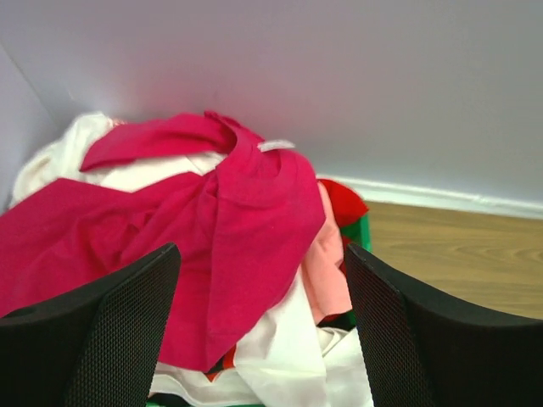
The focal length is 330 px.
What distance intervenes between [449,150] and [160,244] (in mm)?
372

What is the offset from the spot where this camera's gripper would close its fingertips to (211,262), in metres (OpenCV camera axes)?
(-0.045, 0.027, 0.127)

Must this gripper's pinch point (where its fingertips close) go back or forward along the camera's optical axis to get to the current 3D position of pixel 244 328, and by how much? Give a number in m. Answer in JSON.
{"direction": "forward", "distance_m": 0.136}

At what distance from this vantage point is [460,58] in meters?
0.312

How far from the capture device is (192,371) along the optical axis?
0.311m

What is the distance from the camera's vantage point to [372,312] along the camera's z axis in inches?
4.25

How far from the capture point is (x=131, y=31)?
312 mm

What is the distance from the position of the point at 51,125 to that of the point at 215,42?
263mm

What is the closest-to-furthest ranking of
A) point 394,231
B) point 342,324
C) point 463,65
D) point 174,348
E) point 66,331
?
point 66,331 < point 174,348 < point 463,65 < point 342,324 < point 394,231

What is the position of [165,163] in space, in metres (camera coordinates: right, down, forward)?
(-0.106, -0.044, 0.327)

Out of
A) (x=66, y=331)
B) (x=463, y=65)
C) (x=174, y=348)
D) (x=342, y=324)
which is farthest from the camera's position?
(x=342, y=324)

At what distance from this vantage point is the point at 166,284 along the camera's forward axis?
131 millimetres

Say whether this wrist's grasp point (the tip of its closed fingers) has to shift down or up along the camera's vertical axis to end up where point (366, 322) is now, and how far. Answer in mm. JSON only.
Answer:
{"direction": "down", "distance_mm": 21}

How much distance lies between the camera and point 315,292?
35.6 cm

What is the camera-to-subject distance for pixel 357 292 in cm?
12.6

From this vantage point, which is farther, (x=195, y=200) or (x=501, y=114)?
(x=501, y=114)

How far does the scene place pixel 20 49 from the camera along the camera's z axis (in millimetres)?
339

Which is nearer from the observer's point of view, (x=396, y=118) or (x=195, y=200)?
(x=195, y=200)

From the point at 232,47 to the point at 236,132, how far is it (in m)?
0.081

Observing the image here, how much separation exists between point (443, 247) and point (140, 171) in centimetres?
40.8

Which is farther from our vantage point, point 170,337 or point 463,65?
point 463,65

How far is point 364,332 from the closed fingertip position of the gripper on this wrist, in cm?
5.6

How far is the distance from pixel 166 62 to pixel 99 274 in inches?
8.69

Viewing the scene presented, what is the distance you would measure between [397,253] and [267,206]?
243 millimetres

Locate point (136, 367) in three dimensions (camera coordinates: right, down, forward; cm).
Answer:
(-4.3, 5.0, 10.3)

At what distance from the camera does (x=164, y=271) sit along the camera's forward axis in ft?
0.419

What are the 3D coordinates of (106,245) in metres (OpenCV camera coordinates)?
(-0.155, 0.035, 0.305)
